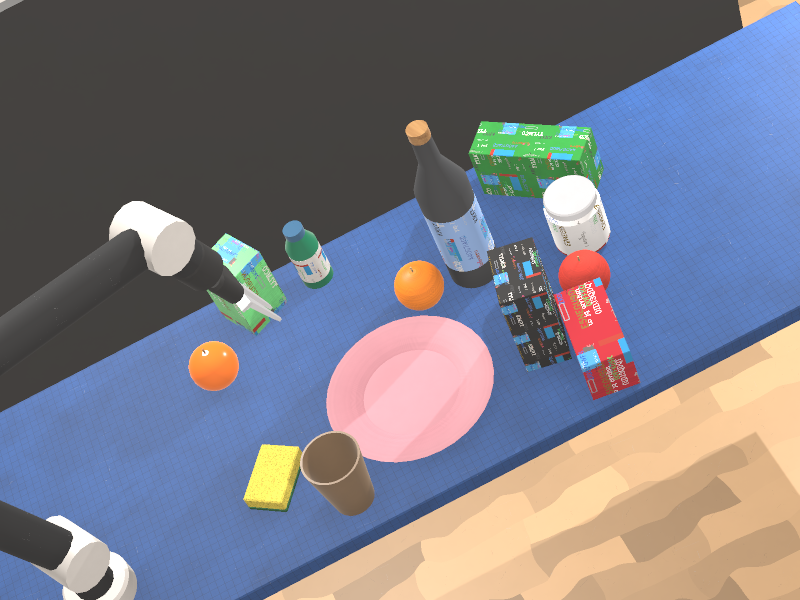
Query: Please report the distance between the lens and the sponge at (274, 478). Roughly is fine. Spell it out.
Result: Two hundred twenty-eight centimetres
Query: I'd like to know which is nearer the camera: the plate at (411, 388) or the point at (715, 369).
Result: The plate at (411, 388)
Query: How far apart are the plate at (411, 388) and the point at (780, 162) in real space, point to point? Roughly is fine. Spell it out.
Result: Sixty-one centimetres
Query: Where along the depth axis is the box at (532, 157), counting from the camera? Roughly is fine. Spell it out.
Result: Two hundred forty centimetres
Query: How far does the camera sit from the point at (327, 523)? Roughly is fine. Spell it out.
Result: Two hundred twenty-five centimetres
Query: From this vantage point, how far off is the bottle at (307, 255)? Roughly is fine. Spell it out.
Result: Two hundred forty-four centimetres
Query: Need depth of the point at (780, 162) from the camera. Roughly is fine. Spell it out.
Result: Two hundred thirty-eight centimetres
Query: Check: the point at (393, 398) nearer than 400 centimetres to camera? True or false?
Result: True
